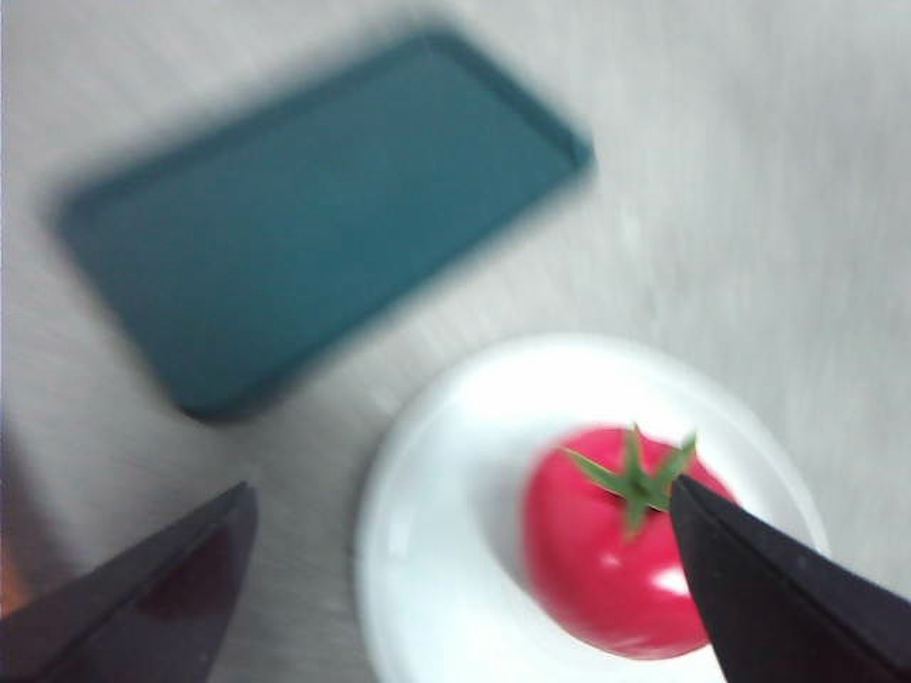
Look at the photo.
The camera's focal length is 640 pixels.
Input: In the image from the wrist camera, what shift lines the gripper up on the plate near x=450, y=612 in centimeters? Roughly is fine. Reply in plain English.
Output: Relative to where the gripper currently aims, the plate lies 1 centimeter left and 12 centimeters down.
Input: In the image from the wrist camera, what shift lines the gripper up on the glossy red tomato in centimeters? Roughly is fine. Reply in plain English.
Output: Relative to where the gripper currently aims, the glossy red tomato lies 5 centimeters right and 7 centimeters down.
Input: What is the forward (approach-axis) distance from the jaw tips to the plate in centimeters? Roughly is fine. Reply in plain English.
Output: Counting only the direction the gripper points, the plate is ahead of the jaw tips by 9 centimeters.
